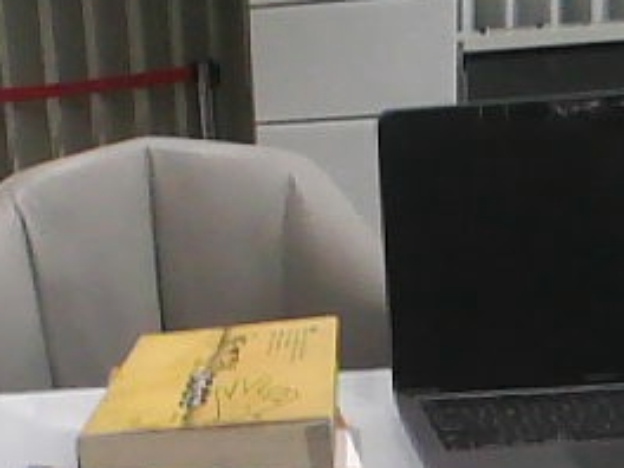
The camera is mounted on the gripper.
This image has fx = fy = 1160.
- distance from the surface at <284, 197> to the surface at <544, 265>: 40.4 cm
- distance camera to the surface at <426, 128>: 84.3 cm
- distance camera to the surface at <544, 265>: 85.5 cm
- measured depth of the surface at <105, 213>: 118.8 cm
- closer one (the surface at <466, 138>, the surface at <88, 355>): the surface at <466, 138>
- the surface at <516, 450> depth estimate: 73.6 cm
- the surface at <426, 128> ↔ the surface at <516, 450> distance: 23.9 cm
